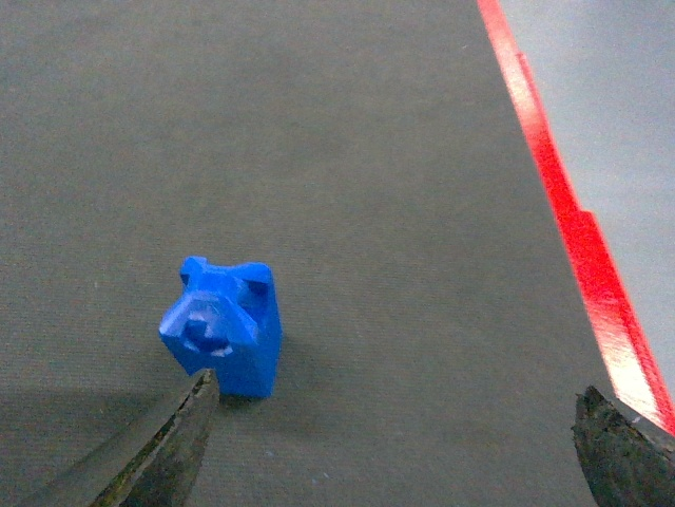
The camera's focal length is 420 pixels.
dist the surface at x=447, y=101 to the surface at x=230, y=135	24.1cm.
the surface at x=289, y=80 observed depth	47.4cm.
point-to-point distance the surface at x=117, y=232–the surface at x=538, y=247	33.5cm.
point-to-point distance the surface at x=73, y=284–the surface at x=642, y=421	32.7cm.
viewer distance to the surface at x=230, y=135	40.6cm.
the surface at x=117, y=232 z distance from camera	32.4cm.
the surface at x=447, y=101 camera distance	47.2cm.
